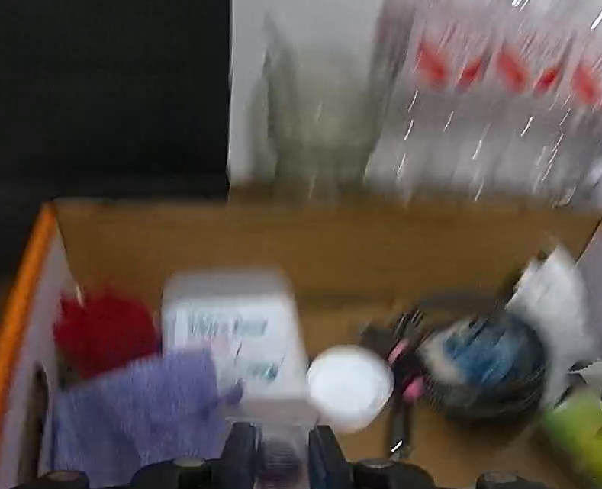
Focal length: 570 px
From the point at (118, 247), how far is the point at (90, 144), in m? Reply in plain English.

About 0.060 meters, straight-line.

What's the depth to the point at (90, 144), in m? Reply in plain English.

That's 0.290 meters.

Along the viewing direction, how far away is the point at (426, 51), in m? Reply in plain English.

Around 0.347 meters.

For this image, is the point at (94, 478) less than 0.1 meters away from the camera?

no

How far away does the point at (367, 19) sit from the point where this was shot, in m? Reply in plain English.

The point at (367, 19) sits about 0.383 meters away.

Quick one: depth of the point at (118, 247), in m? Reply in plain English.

Approximately 0.283 meters.

